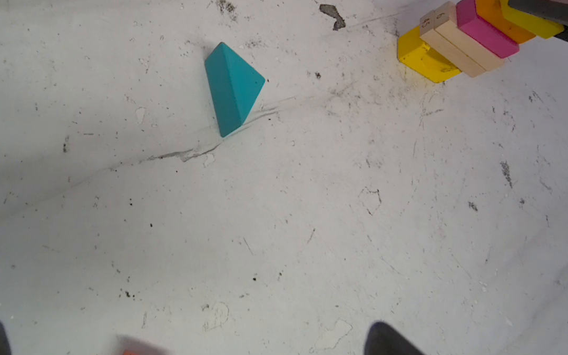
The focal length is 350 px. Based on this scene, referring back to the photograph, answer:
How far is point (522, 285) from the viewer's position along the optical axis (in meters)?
0.426

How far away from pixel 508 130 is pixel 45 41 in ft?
1.650

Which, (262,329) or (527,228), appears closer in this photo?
(262,329)

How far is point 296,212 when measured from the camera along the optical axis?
11.04 inches

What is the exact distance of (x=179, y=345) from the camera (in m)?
0.208

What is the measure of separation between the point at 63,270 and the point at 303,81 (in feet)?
0.759

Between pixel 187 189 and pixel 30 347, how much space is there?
0.389 feet

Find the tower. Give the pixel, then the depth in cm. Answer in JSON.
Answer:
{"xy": [471, 32], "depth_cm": 36.2}

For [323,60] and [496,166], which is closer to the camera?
[323,60]

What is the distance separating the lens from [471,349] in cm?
35.8

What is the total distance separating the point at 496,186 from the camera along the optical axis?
448 mm

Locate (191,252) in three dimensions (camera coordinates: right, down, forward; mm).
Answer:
(-60, 44, 223)

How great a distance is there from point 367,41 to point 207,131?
0.214 meters

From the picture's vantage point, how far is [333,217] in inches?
11.85

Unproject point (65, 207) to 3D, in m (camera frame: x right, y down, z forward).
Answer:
(-0.124, 0.017, 0.182)

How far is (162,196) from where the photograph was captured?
0.719 feet

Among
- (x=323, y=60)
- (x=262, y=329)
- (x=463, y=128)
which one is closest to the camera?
(x=262, y=329)

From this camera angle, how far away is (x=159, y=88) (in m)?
0.232
